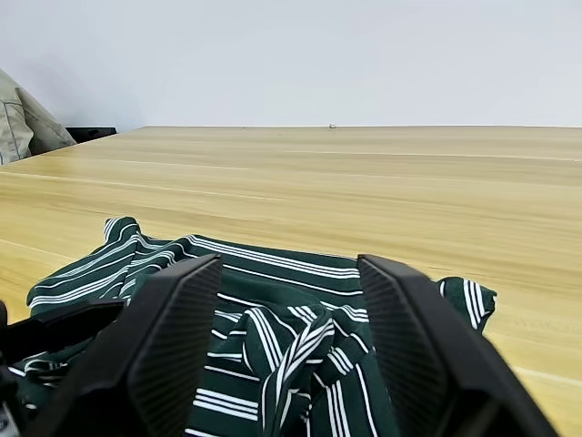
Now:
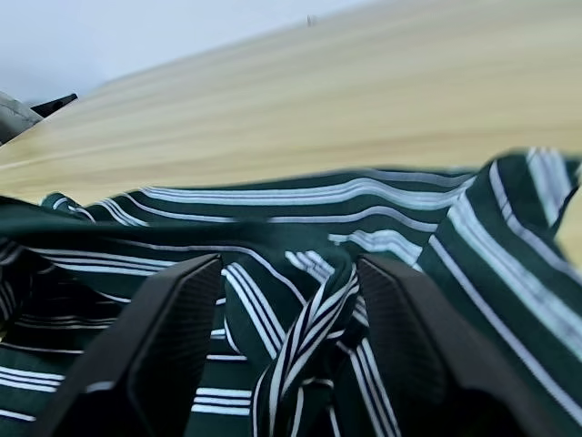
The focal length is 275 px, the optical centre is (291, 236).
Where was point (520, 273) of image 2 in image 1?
hidden
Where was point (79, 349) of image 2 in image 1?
hidden
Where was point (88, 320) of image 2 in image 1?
hidden
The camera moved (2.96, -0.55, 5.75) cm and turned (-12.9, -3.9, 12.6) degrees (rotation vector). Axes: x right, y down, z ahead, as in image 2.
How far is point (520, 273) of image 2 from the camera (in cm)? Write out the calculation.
In image 1: hidden, so can't triangulate
Estimated depth ≈ 11.1 cm
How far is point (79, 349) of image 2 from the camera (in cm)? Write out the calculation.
In image 1: hidden, so can't triangulate
Estimated depth ≈ 16.2 cm
